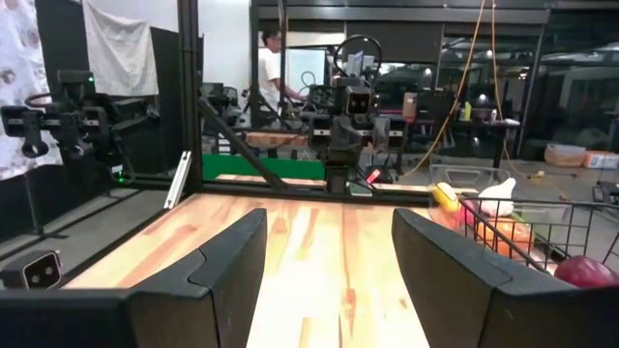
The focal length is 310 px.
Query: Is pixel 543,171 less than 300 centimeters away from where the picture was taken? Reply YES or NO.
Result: NO.
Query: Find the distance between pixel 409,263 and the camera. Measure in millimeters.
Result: 99
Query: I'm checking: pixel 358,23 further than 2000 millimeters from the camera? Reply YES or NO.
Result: YES.
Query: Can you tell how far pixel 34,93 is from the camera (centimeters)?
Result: 223.9
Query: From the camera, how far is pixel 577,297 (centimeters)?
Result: 4.5
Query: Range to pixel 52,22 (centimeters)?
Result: 247.3
